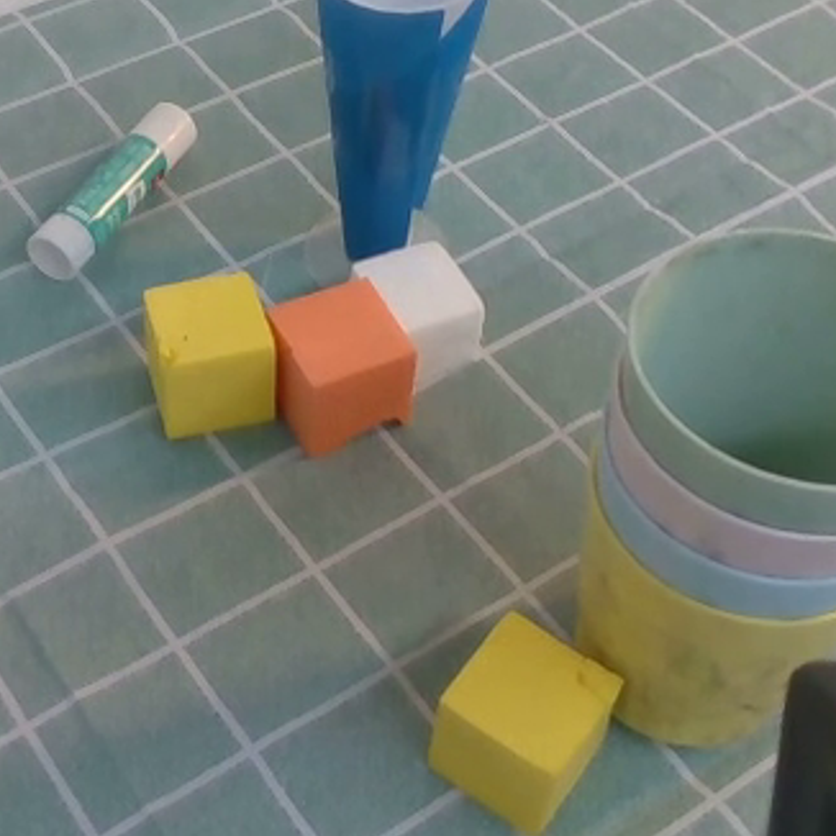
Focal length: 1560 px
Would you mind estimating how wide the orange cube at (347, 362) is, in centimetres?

4.3

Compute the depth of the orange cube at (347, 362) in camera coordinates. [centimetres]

46.5

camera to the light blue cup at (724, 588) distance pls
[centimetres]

35.1

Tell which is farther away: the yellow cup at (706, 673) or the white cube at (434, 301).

white cube

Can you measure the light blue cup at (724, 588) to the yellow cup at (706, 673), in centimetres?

3.9

